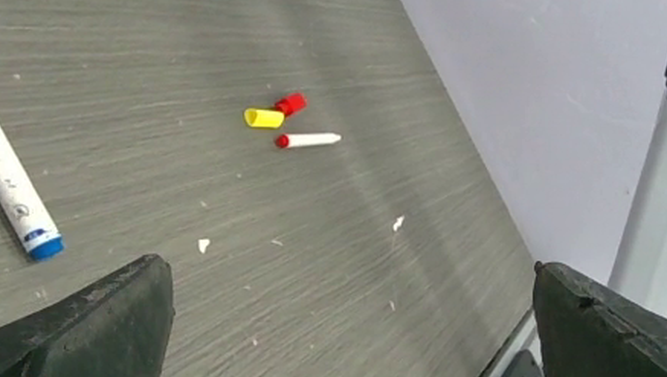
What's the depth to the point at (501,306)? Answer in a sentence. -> The point at (501,306) sits 674 mm from the camera.
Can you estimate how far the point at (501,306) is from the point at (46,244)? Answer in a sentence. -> Between the point at (46,244) and the point at (501,306), the distance is 495 mm.
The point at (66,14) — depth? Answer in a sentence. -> Looking through the camera, the point at (66,14) is about 379 mm away.
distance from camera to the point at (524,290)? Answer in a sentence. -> The z-distance from the camera to the point at (524,290) is 737 mm.
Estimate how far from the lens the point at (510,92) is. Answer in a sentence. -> Along the camera's viewing axis, the point at (510,92) is 818 mm out.
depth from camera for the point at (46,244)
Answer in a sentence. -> The range from the camera to the point at (46,244) is 292 mm.
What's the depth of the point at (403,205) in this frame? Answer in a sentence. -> The point at (403,205) has a depth from the camera of 601 mm.
